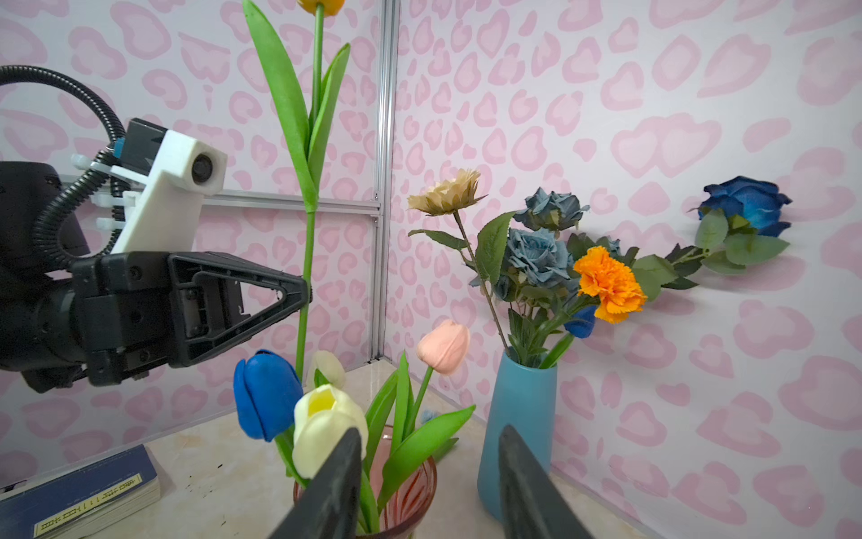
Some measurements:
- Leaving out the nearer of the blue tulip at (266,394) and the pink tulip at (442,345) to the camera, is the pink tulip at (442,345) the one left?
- yes
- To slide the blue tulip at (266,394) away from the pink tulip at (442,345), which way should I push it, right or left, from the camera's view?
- left
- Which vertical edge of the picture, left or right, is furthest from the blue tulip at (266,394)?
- right
